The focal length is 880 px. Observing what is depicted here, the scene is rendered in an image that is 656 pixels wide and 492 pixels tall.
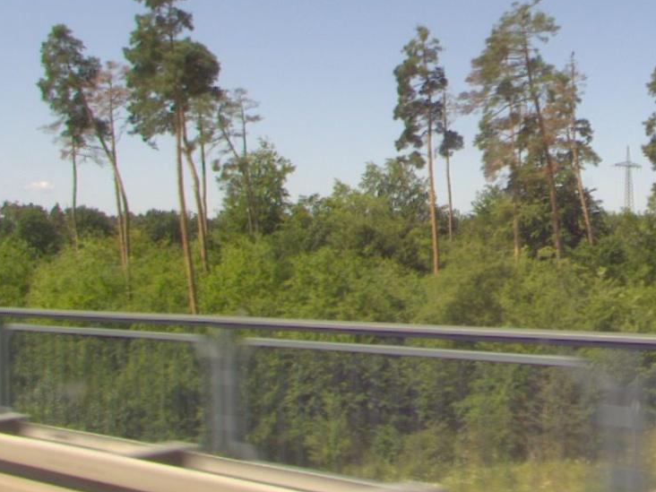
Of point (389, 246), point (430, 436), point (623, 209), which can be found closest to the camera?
point (430, 436)

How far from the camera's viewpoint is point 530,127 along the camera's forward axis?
178 ft

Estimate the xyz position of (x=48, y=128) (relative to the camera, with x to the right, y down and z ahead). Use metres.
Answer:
(-22.41, -9.33, 79.71)

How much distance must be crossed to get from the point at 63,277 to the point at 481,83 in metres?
31.2

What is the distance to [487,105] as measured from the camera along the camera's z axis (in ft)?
180

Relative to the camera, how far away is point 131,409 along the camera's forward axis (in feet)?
18.7

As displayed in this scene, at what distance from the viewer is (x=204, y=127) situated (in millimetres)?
77763

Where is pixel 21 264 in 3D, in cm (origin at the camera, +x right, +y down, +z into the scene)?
(-1993, 125, 6462)

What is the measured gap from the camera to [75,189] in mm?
79813

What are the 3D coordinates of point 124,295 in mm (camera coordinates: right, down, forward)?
(-12111, 2915, 57982)

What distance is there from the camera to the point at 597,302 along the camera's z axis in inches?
1920

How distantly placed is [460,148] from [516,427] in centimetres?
2982

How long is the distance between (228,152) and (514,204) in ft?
77.5

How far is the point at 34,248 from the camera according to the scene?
2575 inches

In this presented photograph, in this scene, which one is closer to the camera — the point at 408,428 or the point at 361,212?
the point at 408,428

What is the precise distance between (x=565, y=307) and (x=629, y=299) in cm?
620

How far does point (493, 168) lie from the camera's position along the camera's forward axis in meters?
61.4

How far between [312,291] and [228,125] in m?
29.2

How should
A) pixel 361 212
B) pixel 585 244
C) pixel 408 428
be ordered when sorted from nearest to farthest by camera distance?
pixel 408 428
pixel 585 244
pixel 361 212

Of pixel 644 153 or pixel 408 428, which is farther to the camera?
pixel 644 153

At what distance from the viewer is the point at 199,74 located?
5175 cm

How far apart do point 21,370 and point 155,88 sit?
54708 millimetres

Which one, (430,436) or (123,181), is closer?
(430,436)
